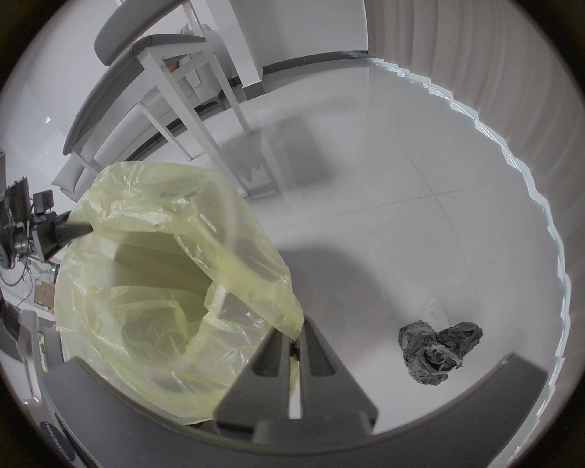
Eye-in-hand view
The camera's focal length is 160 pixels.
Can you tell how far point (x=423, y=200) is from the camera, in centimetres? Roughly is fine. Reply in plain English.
The estimated depth of point (x=423, y=200) from the camera is 31 centimetres.

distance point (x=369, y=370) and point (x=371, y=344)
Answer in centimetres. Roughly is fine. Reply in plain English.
The distance from point (x=369, y=370) to point (x=371, y=344) is 5 centimetres.

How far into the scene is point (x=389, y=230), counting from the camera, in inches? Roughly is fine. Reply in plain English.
Point (x=389, y=230) lies at roughly 12 inches from the camera.

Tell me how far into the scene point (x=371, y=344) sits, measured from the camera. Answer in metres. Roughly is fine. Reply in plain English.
From where the picture was taken, point (x=371, y=344) is about 0.23 metres away.

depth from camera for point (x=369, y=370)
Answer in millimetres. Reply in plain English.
The distance between the lens and point (x=369, y=370) is 214 millimetres.

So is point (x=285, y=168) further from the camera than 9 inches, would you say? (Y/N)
Y

